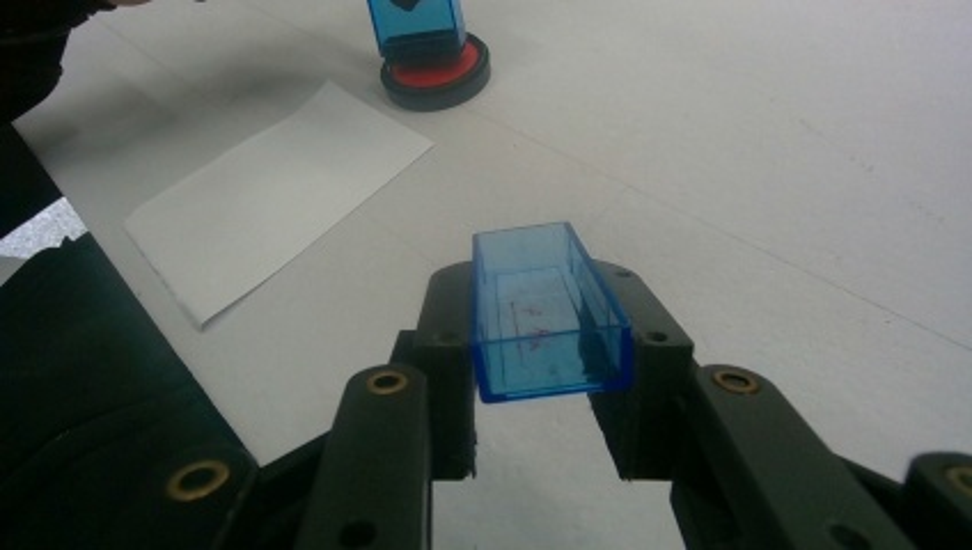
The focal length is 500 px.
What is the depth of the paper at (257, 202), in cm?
27.6
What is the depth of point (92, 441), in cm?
20.2
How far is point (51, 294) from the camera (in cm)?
27.0
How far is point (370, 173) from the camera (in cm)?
27.4
